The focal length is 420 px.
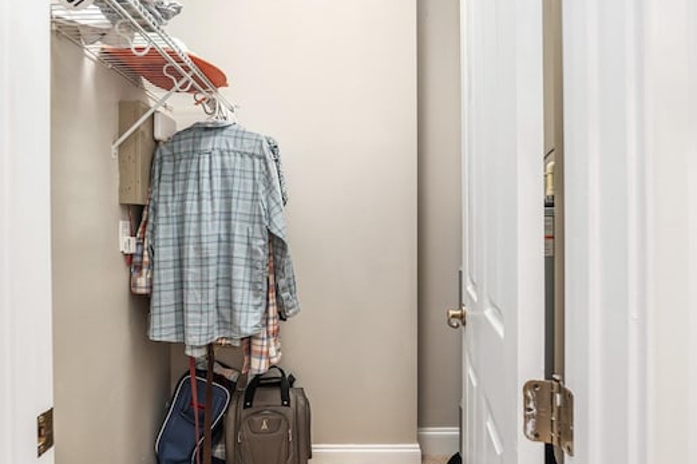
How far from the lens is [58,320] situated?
45.7 inches

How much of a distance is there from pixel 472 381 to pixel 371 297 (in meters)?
0.95

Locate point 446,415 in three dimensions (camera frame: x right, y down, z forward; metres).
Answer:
(0.49, 0.92, 2.19)

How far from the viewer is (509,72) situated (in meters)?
0.71

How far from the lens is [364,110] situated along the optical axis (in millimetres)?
2000

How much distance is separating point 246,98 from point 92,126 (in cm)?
78

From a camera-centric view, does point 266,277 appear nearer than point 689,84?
No

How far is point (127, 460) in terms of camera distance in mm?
1565

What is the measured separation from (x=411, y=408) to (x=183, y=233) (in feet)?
4.38

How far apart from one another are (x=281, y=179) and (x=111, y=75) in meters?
0.72

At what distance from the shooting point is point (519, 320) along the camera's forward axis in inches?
25.9

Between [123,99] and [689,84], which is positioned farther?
[123,99]

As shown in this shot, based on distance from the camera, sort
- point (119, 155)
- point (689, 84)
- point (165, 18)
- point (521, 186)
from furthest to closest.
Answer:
point (119, 155) → point (165, 18) → point (521, 186) → point (689, 84)

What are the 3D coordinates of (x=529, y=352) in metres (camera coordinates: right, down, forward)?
(0.27, 0.18, 0.65)

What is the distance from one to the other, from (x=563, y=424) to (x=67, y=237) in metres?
1.28

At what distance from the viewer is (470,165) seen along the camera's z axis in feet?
3.70

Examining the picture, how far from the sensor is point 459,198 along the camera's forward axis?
2185 mm

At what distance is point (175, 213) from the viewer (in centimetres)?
154

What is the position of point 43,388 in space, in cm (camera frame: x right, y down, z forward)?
(-44, 23, 59)

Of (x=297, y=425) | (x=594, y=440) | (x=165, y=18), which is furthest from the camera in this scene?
(x=297, y=425)

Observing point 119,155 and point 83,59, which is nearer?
point 83,59

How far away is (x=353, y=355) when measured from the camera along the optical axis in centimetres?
205

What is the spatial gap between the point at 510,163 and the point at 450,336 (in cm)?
164
